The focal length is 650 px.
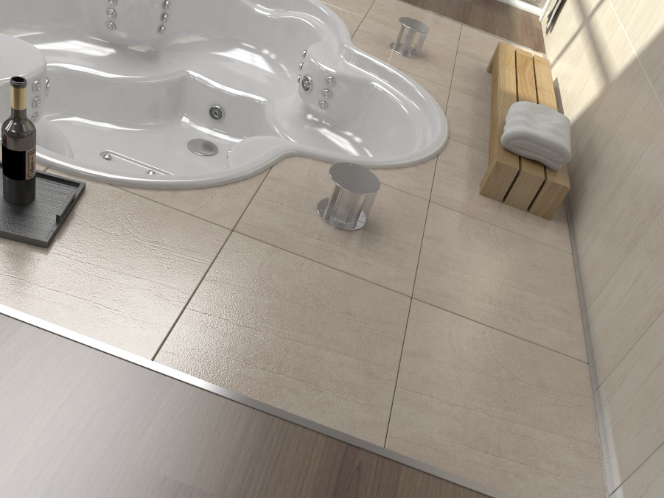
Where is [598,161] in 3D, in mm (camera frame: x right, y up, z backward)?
(911, 298, -2235)

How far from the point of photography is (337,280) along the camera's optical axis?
1671mm

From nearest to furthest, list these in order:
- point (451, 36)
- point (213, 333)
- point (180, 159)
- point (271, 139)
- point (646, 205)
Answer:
point (213, 333) < point (646, 205) < point (271, 139) < point (180, 159) < point (451, 36)

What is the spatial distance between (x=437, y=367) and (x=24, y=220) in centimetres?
101

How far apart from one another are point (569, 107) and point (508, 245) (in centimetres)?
112

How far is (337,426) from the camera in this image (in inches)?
52.0

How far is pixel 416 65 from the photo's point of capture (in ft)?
9.86

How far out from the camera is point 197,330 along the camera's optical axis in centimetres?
141

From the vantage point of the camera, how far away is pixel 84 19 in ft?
9.71

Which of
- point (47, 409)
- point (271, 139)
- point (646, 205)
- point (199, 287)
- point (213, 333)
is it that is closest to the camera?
point (47, 409)

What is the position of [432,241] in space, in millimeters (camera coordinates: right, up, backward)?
(298, 23, -1933)

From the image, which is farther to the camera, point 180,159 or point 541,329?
point 180,159

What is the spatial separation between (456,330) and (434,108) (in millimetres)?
1254

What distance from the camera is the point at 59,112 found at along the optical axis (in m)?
2.98

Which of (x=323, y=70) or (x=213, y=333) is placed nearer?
(x=213, y=333)

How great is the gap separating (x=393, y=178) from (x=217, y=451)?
120 cm

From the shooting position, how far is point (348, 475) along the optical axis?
4.07 ft

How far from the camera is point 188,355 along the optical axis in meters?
1.35

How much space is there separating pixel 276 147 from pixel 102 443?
1.14 m

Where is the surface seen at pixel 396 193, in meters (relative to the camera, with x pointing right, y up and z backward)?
(0.21, 0.18, -2.08)

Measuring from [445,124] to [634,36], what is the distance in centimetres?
73

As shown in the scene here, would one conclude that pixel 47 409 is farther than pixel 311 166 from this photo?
No

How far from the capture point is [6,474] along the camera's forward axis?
3.48 ft
